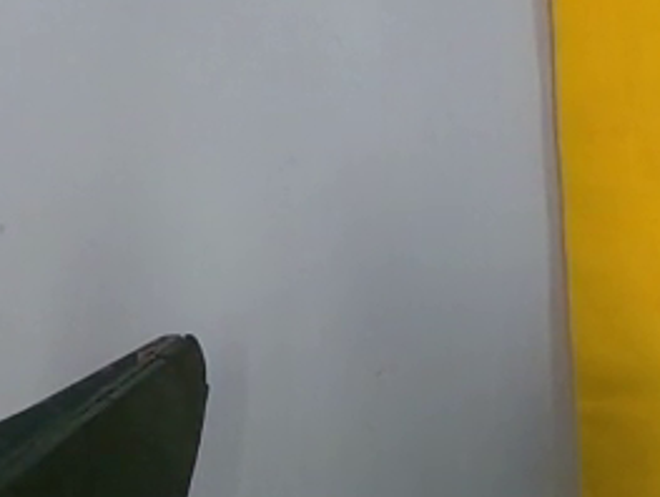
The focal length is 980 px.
Q: Estimate the camera's range to the spot at pixel (370,370). Measure in meters.
A: 0.187 m.
Q: Please tell me the depth of the spot at pixel (365,166) as seen from the camera. Measure in meters.
A: 0.204 m.
Q: Quick one: depth of the spot at pixel (500,3) (meters)?
A: 0.215 m.
